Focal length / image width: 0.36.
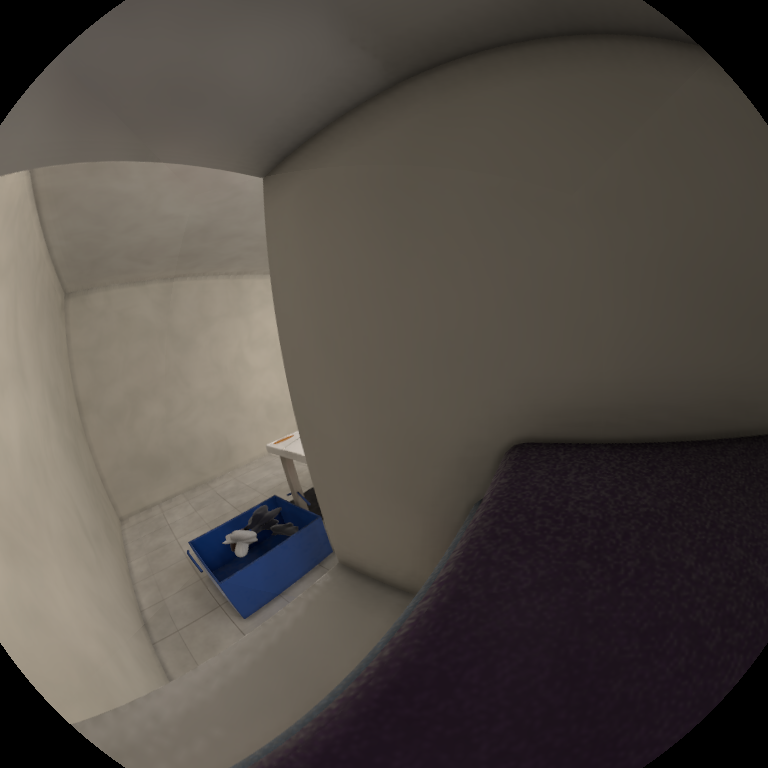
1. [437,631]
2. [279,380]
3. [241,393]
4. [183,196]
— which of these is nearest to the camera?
[437,631]

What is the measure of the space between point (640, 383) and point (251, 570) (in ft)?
5.065

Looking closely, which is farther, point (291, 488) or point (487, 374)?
point (291, 488)

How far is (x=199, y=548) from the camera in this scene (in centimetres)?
123.2

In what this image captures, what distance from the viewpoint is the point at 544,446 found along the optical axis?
129 millimetres

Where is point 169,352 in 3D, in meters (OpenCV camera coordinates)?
(-2.288, -0.336, 2.353)

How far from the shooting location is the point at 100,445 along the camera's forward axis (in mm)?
1660

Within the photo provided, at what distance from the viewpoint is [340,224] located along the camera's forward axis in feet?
0.573

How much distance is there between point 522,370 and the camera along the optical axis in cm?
13.3

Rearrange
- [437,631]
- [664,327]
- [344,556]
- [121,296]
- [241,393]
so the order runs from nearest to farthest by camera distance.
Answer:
1. [437,631]
2. [664,327]
3. [344,556]
4. [121,296]
5. [241,393]

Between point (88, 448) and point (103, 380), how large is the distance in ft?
2.242

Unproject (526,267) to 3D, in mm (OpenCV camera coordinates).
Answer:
(71, -58, 118)

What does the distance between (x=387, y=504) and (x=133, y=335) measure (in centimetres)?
317.0

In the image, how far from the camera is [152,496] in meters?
2.064

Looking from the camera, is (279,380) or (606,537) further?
(279,380)

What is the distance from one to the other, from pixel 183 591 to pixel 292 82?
7.000 ft

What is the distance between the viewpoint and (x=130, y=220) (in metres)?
1.044

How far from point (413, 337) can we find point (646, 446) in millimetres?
148

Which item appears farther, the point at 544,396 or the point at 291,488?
the point at 291,488

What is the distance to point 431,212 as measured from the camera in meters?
0.138

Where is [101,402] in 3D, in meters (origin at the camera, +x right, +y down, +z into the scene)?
(-2.738, 0.179, 1.707)

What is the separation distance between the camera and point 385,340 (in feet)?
0.581

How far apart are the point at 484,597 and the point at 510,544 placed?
2.2cm
